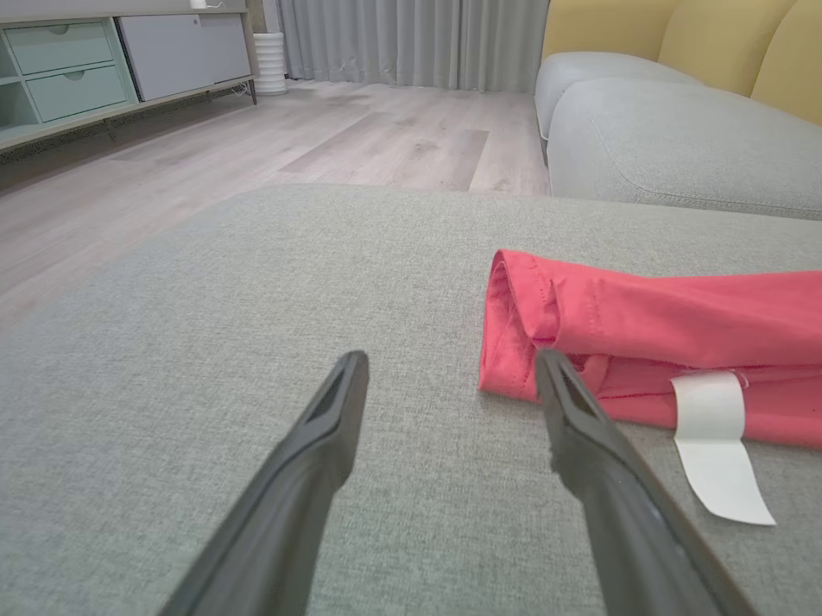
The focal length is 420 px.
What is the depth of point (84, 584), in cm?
12.8
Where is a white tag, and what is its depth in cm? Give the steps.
Position in the image: (709, 391)
Endpoints: (697, 374), (734, 519)
Size in pixels = √((734 - 697)² + (519 - 374)²) = 150 px
Physical size ≈ 5.4 cm
Depth = focal length · physical size / size in pixels = 420 · 5.4 / 150 = 15.1 cm
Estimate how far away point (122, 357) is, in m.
0.21
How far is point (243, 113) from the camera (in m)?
2.32
